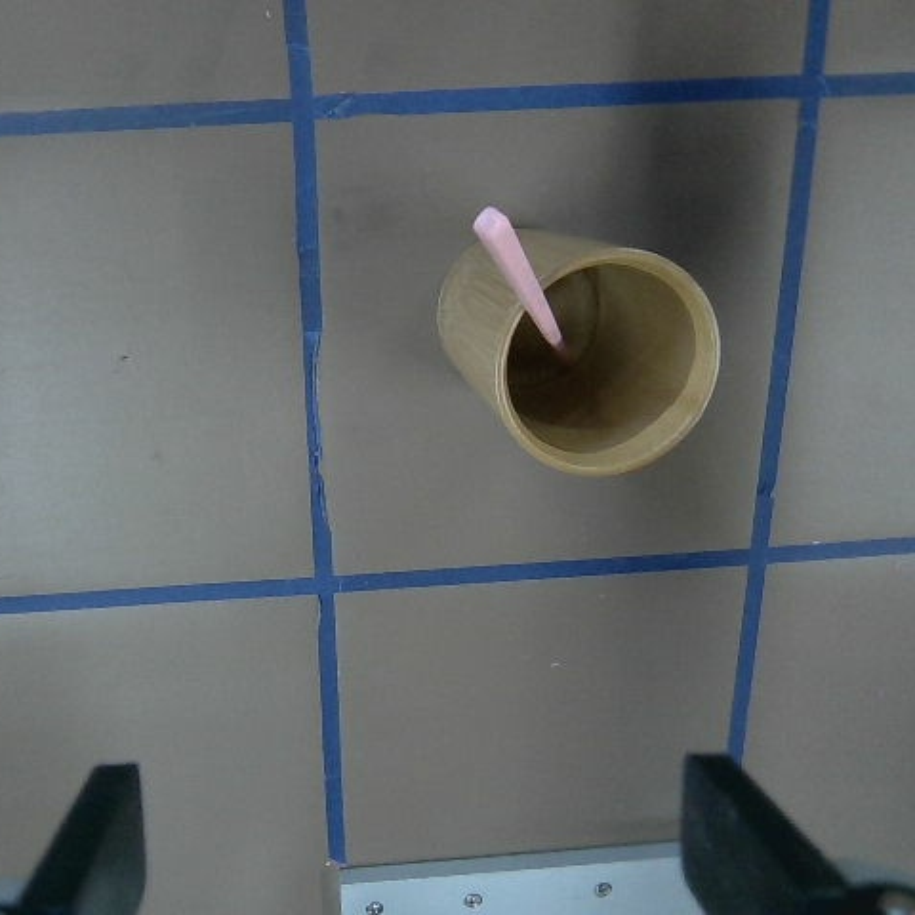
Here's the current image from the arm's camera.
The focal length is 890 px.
The gripper should point straight at the cup. How far must it move in each in-plane direction?
[a] left: 10 cm, then up: 5 cm
[b] right: 10 cm, then down: 5 cm
[c] left: 10 cm, then down: 5 cm
[d] right: 10 cm, then up: 5 cm
Answer: [d] right: 10 cm, then up: 5 cm
Range to the cup?
[a] 158 cm
[b] 60 cm
[c] 37 cm
[d] 97 cm
Answer: [c] 37 cm
